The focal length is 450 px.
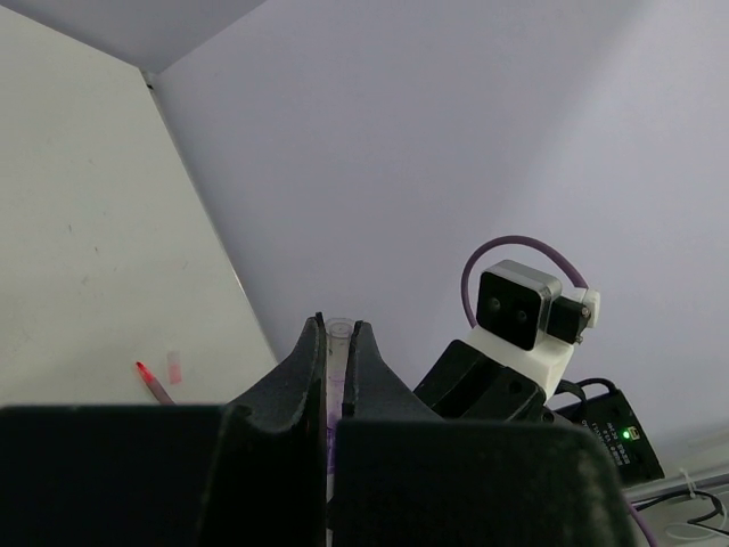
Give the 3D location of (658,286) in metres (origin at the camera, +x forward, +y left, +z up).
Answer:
(0.695, -0.466, -0.016)

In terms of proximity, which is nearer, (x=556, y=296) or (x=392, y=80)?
(x=556, y=296)

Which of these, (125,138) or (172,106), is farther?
(172,106)

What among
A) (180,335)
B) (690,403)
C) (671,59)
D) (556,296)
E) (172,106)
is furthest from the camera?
(172,106)

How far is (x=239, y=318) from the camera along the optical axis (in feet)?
2.42

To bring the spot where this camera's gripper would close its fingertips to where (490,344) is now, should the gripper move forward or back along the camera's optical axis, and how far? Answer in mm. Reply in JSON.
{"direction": "forward", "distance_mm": 116}

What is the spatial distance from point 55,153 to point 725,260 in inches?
36.75

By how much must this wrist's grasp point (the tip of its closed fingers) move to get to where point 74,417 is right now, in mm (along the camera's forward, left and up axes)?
(-115, 16, 7)

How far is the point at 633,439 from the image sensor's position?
0.27 metres

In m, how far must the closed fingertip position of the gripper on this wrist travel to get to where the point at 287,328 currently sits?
0.71

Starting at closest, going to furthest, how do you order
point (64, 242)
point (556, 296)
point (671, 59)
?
point (556, 296)
point (64, 242)
point (671, 59)

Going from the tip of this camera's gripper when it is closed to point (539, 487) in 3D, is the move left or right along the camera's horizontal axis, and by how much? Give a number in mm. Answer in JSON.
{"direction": "right", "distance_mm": 18}

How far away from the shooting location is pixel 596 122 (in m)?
0.68

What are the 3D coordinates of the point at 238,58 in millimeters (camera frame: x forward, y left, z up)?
(793, 222, 390)

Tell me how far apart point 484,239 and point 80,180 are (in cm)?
58.6

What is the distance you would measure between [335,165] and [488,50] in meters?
0.31

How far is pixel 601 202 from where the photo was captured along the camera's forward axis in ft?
2.29

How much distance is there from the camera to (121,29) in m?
0.68

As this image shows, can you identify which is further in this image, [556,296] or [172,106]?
[172,106]

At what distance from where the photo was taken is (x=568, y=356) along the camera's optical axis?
10.11 inches

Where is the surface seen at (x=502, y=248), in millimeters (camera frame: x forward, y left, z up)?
(722, -227, 45)

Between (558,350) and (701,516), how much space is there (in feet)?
2.11

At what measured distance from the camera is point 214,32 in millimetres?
786

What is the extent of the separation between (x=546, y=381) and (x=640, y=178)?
0.58 meters

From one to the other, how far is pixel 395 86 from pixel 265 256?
14.85 inches

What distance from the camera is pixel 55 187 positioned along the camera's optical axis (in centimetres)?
49.8

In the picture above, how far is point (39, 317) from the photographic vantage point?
0.42 m
